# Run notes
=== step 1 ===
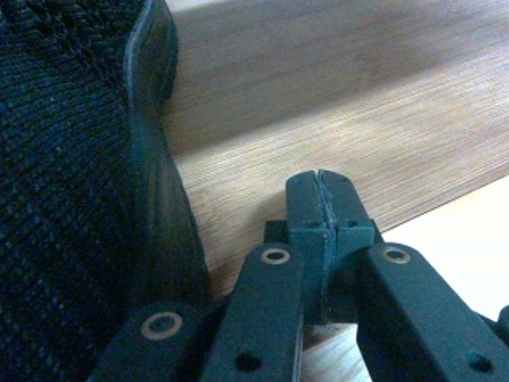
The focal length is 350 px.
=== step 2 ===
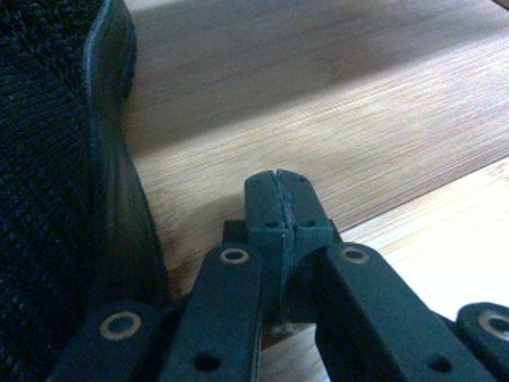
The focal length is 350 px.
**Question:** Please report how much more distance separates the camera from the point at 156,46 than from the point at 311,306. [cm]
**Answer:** 8.4

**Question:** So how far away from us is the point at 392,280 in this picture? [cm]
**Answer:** 6.3

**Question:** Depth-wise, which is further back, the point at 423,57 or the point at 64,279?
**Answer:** point at 423,57

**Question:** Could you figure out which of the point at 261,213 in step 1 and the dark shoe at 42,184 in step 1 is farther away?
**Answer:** point at 261,213 in step 1

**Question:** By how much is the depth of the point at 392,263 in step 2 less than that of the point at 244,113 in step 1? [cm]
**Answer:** 3.4

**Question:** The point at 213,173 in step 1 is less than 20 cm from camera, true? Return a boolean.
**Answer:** True

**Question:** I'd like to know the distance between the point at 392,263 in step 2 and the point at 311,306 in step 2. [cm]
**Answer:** 4.2

